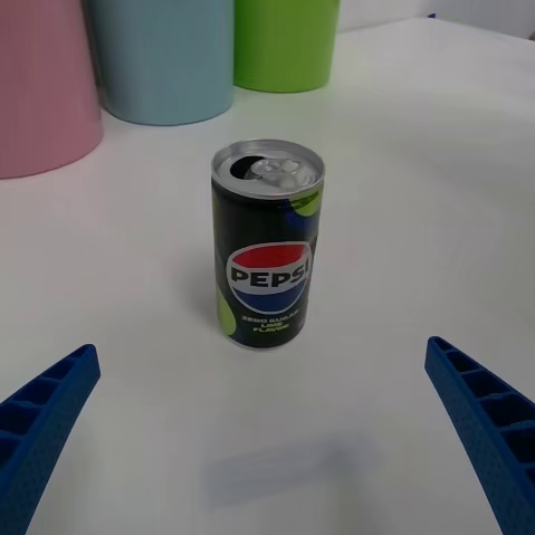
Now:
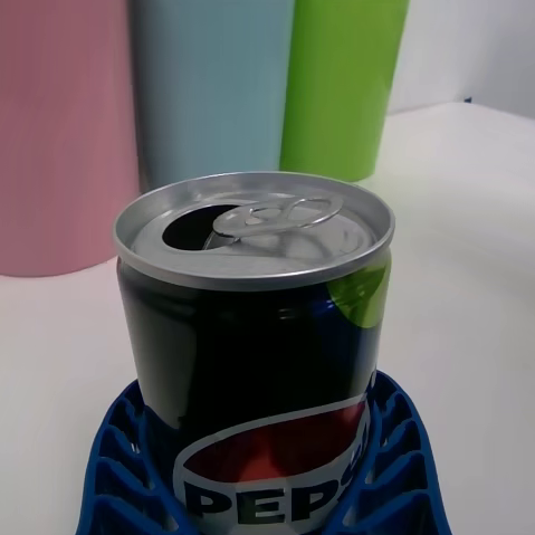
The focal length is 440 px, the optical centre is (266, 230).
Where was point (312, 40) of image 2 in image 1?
out of view
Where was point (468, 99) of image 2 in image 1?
[432, 15]
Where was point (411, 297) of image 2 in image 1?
[348, 184]
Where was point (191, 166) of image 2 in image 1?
[143, 73]
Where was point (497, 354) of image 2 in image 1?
[417, 225]
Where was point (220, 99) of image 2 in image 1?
[165, 2]
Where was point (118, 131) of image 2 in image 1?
[66, 32]
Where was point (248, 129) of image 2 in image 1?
[196, 33]
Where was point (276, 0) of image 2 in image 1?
out of view
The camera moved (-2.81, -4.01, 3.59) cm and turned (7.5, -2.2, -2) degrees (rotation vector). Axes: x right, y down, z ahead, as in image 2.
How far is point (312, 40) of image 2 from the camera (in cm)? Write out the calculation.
In image 1: out of view, so can't triangulate
Depth ≈ 44.9 cm
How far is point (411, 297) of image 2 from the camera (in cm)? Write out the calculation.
In image 1: (348, 184)
Lens distortion: small
With the camera's turn undone = (348, 184) rotated by (-7.5, 2.2, 2) degrees = (366, 245)
Disparity in y = 245 - 297 = -52 px
Pixels from centre = 245 - 230 = 15 px
Depth = (focal length × move down - pixels from centre × move ahead) / disparity = (440 × (-4.01) - 15 × 3.59) / (-52) = (-1764.4 - 53.85) / (-52) = -1818.25 / (-52) = 35.0 cm
